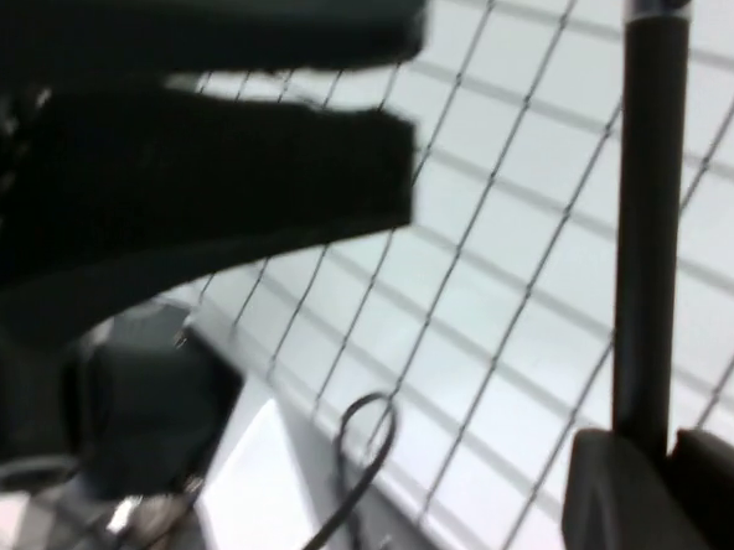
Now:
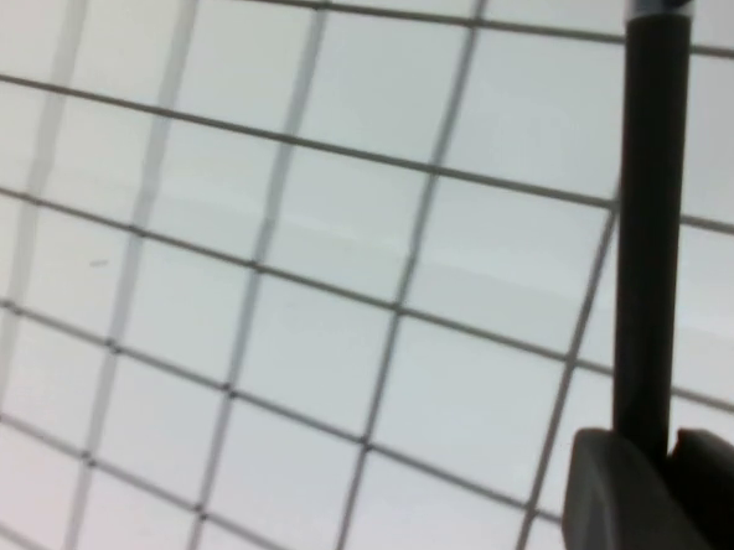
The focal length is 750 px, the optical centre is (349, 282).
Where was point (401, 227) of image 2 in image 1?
out of view
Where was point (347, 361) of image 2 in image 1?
out of view
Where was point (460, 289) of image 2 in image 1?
out of view
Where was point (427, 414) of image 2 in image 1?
out of view
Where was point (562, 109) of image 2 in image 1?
out of view
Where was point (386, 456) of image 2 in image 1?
out of view
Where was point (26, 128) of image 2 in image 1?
out of view
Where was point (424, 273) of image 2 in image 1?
out of view
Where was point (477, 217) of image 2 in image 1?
out of view
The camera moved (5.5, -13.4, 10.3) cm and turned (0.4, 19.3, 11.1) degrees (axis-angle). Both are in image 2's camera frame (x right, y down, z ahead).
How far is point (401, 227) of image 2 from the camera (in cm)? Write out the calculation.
Same point in image 1: out of view, so can't triangulate
Depth ~ 20.8 cm
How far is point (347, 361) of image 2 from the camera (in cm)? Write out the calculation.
Same point in image 1: out of view, so can't triangulate
Depth ~ 21.4 cm
